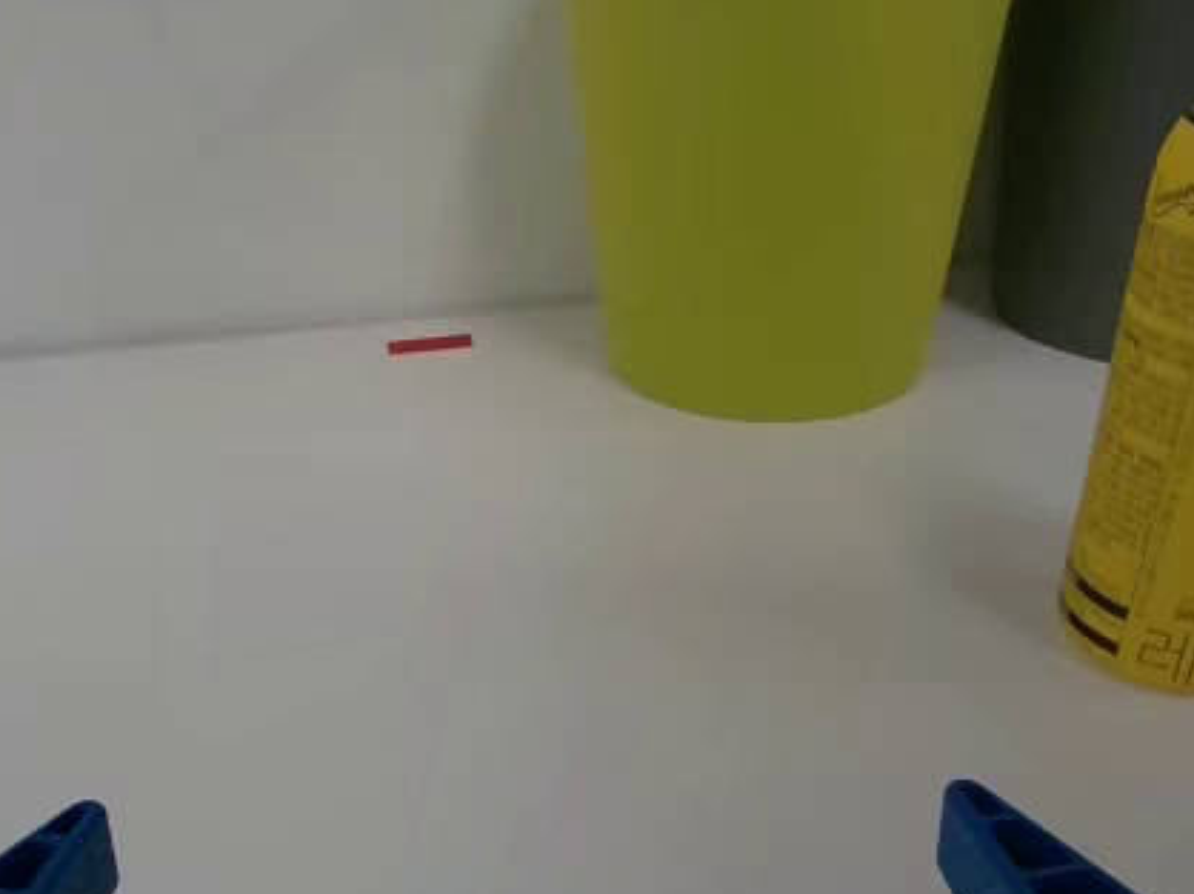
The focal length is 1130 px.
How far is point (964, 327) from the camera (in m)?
0.59
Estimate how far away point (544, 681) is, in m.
0.36
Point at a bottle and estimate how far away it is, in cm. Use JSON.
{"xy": [1146, 561], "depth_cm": 32.3}
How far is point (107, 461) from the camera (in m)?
0.51
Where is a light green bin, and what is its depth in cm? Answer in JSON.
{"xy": [781, 115], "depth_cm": 43.1}
